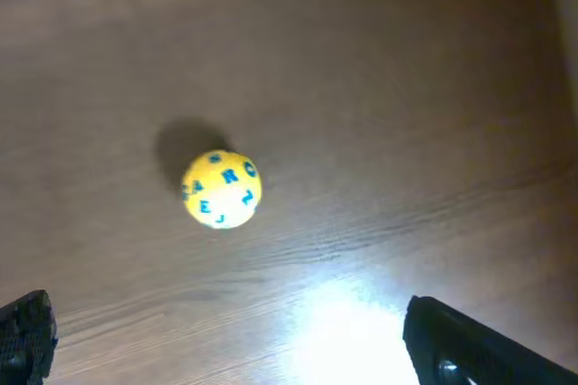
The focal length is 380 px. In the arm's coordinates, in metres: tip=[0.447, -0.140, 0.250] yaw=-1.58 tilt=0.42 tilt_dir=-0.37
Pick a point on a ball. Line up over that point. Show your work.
Ball: at (221, 182)
Spot straight below the gripper: (195, 208)
Error right in the image: about 0.019 m
Error up in the image: about 0.022 m
Image right, in the arm's axes = (cos(yaw), sin(yaw)) = (cos(-1.58), sin(-1.58)) = (-0.009, -1.000)
Image up, in the arm's axes = (-sin(yaw), cos(yaw)) = (1.000, -0.009)
Move = error right * image right + error up * image up = 0.019 * (-0.009, -1.000) + 0.022 * (1.000, -0.009) = (0.022, -0.019) m
Goal = tip + move = (0.447, -0.140) + (0.022, -0.019) = (0.469, -0.159) m
Length of the move = sqrt(0.022^2 + (-0.019)^2) = 0.029 m
Already lined up (within 0.02 m)? 0.029 >= 0.02, so no
